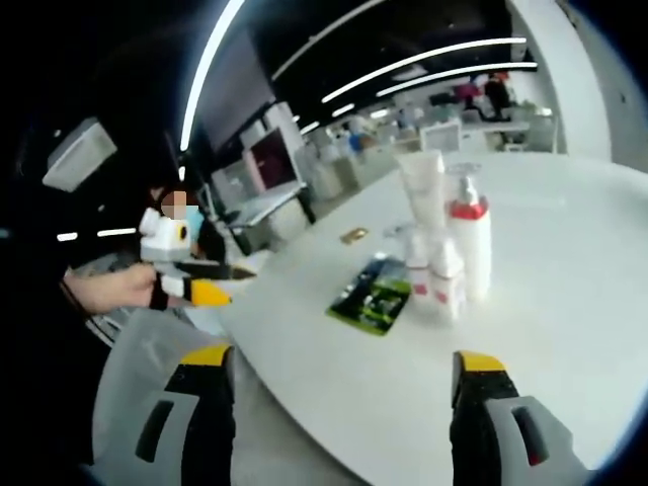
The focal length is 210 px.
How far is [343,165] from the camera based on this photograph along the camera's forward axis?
10.426 ft

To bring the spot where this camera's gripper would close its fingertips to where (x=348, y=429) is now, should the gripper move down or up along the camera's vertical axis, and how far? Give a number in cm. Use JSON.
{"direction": "down", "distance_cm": 11.9}

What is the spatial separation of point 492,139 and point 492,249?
240.3 cm

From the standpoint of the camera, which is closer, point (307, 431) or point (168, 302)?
point (307, 431)

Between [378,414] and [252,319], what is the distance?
30.9cm

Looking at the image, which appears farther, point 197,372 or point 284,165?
point 284,165

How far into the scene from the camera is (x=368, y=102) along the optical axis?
3526mm

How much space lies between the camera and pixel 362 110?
3.66 meters

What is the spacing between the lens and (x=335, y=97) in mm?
3627

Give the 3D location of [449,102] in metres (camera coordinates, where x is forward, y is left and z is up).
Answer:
(2.837, -2.075, 2.794)

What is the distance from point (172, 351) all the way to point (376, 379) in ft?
0.90

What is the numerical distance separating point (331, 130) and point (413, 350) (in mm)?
4521

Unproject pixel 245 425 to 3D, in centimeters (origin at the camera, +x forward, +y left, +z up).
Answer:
(19.2, 11.8, -22.4)

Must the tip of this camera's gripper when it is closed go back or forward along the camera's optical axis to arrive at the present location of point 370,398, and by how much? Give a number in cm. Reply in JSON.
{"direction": "forward", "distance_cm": 5.7}

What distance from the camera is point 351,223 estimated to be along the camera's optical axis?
0.61 meters

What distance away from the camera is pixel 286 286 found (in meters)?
0.46

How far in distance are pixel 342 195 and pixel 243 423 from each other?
11.577 feet

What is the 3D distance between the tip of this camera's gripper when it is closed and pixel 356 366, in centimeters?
12.6

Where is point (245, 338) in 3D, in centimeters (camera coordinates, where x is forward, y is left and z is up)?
(34.8, 16.8, -15.7)

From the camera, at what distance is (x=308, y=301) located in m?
0.38

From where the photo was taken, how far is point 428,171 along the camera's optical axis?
0.20m

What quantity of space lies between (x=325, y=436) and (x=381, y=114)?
4.61 meters

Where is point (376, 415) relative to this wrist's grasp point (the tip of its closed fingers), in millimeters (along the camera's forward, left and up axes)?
(37, -27, -104)

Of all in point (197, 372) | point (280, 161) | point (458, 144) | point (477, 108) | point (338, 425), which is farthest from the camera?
point (477, 108)

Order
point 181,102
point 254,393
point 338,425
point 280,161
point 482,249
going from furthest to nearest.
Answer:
point 181,102
point 280,161
point 254,393
point 482,249
point 338,425

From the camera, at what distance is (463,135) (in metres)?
1.70

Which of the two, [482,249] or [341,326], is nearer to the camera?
[482,249]
